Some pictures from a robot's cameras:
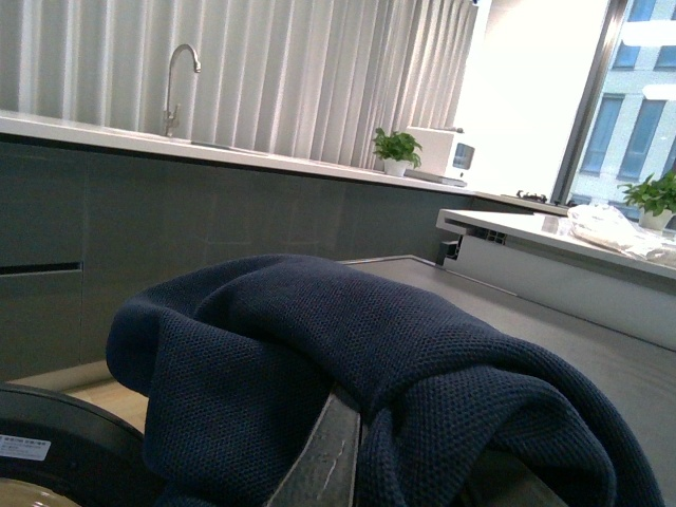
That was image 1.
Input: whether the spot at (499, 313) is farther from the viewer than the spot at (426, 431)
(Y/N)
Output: Y
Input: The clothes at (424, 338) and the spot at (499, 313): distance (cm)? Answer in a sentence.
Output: The actual distance between the clothes at (424, 338) and the spot at (499, 313) is close to 66.9cm.
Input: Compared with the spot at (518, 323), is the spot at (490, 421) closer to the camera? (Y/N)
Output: Y
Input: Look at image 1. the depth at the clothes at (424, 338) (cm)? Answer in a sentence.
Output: The depth of the clothes at (424, 338) is 7.5cm.
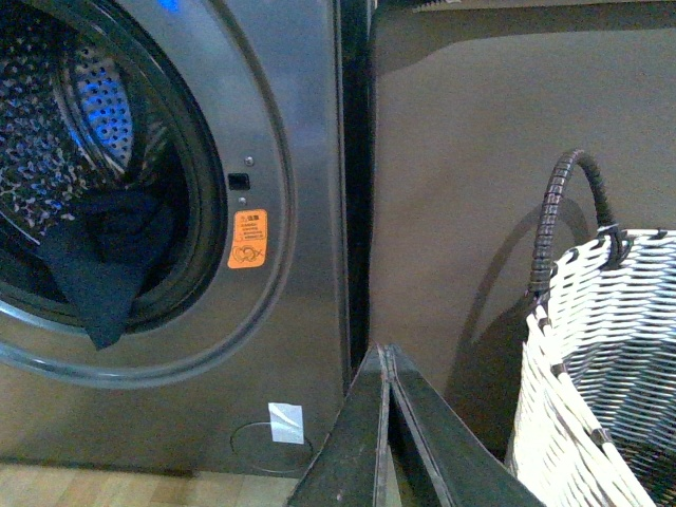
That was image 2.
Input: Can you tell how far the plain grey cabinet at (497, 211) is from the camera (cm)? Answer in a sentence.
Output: The plain grey cabinet at (497, 211) appears at a camera distance of 37.0cm.
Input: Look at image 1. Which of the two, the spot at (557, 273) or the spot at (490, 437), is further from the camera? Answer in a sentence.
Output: Of the pair the spot at (557, 273) and the spot at (490, 437), the one farther out is the spot at (557, 273).
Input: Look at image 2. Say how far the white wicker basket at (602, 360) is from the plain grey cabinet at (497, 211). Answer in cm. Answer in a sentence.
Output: The segment joining the white wicker basket at (602, 360) and the plain grey cabinet at (497, 211) has a length of 20.3cm.
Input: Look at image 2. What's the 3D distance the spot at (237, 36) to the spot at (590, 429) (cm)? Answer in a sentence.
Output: Taking depth into account, the spot at (237, 36) and the spot at (590, 429) are 32.1cm apart.
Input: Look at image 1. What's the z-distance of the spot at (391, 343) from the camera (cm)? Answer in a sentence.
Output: The camera depth at the spot at (391, 343) is 7.8cm.
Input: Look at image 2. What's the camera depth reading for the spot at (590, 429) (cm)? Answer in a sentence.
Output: The estimated depth of the spot at (590, 429) from the camera is 17.9cm.
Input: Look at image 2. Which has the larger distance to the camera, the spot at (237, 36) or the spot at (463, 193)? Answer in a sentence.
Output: For the spot at (237, 36) versus the spot at (463, 193), the deeper object is the spot at (463, 193).
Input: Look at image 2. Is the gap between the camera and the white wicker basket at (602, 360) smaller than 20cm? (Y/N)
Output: N
